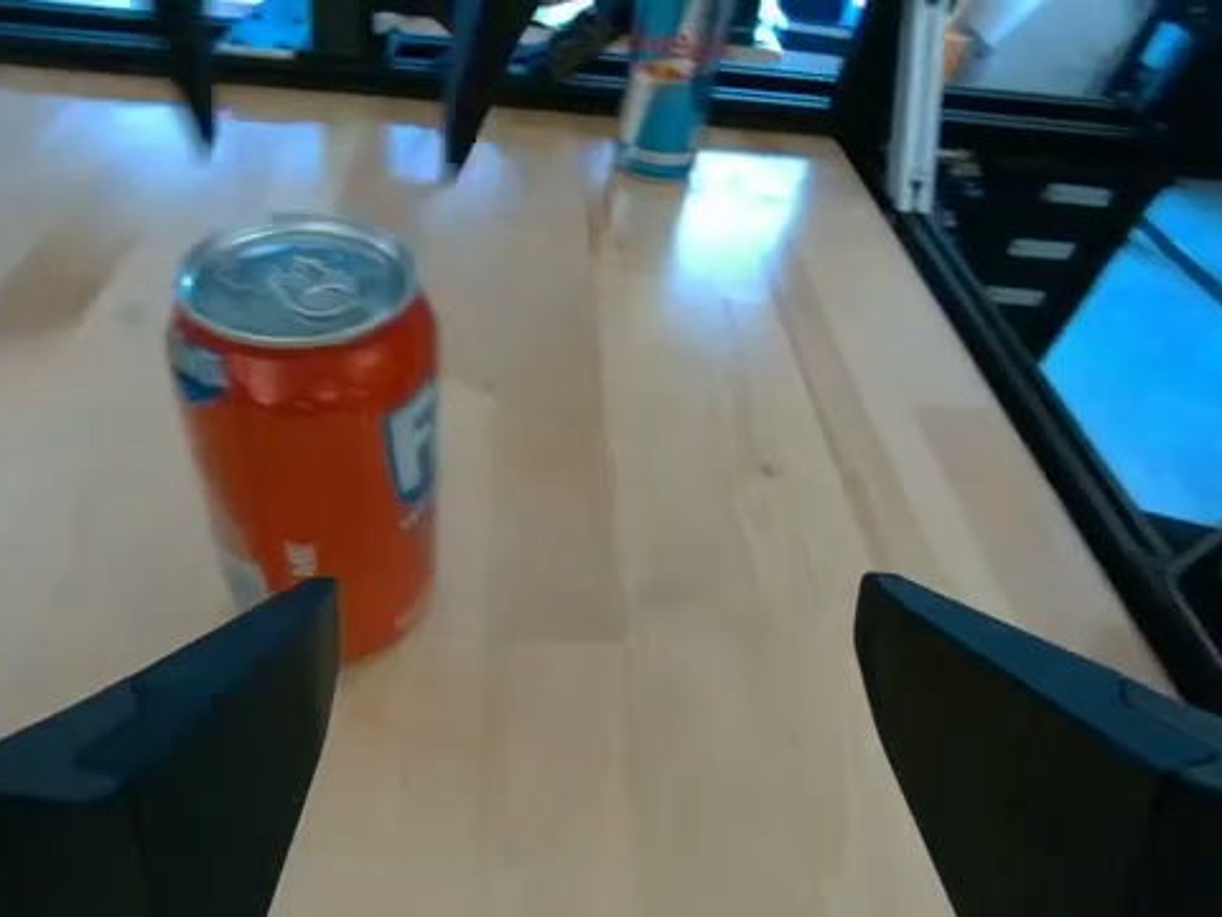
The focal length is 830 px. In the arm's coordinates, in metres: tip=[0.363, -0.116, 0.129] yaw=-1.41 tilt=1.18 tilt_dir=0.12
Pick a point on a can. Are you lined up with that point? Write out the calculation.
Can: pixel (306, 434)
Spot straight below the gripper: below the picture
Gap right in the picture ≈ -0.051 m
Gap up in the picture ≈ 0.074 m
Picture right, in the arm's axes = (cos(yaw), sin(yaw)) = (cos(-1.41), sin(-1.41)) = (0.160, -0.987)
Picture up, in the arm's axes = (-sin(yaw), cos(yaw)) = (0.987, 0.160)
Move = gap right * picture right + gap up * picture up = -0.051 * (0.160, -0.987) + 0.074 * (0.987, 0.160) = (0.065, 0.062) m
New position = tip + move = (0.363, -0.116) + (0.065, 0.062) = (0.428, -0.054) m
Distance to move = sqrt(0.065^2 + 0.062^2) = 0.090 m
Lined up (within 0.02 m)? 0.090 >= 0.02, so no
